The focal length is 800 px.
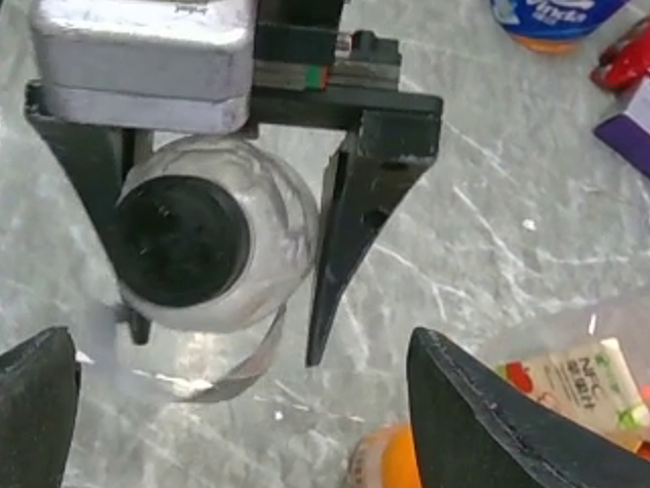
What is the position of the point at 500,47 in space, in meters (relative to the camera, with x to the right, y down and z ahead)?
(0.149, -0.167, 0.696)

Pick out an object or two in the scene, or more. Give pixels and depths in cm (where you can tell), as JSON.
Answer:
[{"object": "orange drink bottle", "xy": [388, 470], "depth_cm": 48.4}, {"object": "black cap", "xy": [193, 230], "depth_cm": 17.1}, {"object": "green-marked label", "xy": [586, 389], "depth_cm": 47.1}, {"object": "clear greyish bottle", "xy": [214, 277]}]

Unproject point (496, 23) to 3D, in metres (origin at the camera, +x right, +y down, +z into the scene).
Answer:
(0.147, -0.190, 0.703)

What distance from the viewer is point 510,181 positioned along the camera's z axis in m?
0.66

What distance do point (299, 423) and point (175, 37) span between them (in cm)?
43.1

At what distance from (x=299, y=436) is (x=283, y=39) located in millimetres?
423

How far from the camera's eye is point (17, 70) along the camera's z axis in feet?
1.82

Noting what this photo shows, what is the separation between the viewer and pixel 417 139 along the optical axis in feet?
0.68

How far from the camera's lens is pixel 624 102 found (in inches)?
26.89

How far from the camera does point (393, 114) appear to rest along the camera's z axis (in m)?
0.20

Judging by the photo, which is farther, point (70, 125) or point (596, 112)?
point (596, 112)

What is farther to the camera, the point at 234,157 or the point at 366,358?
the point at 366,358

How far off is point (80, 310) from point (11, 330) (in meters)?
0.04

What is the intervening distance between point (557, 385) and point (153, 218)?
1.239ft

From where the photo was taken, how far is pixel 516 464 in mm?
85

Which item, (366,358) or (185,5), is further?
(366,358)

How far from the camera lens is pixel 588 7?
0.64m

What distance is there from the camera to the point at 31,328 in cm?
50.6
